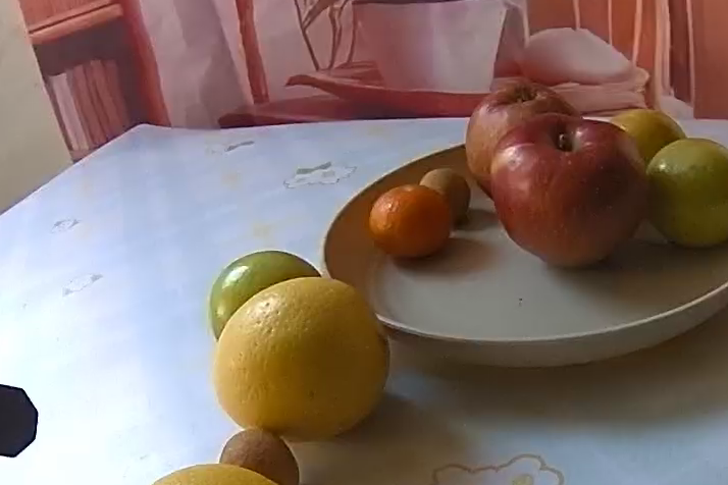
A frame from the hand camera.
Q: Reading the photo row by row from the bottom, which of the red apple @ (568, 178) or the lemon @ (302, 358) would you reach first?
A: the lemon
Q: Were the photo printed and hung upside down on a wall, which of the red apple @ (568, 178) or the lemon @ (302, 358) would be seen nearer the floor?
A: the red apple
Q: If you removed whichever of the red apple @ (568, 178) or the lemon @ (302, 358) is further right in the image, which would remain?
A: the lemon
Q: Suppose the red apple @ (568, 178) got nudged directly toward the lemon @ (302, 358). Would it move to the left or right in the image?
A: left
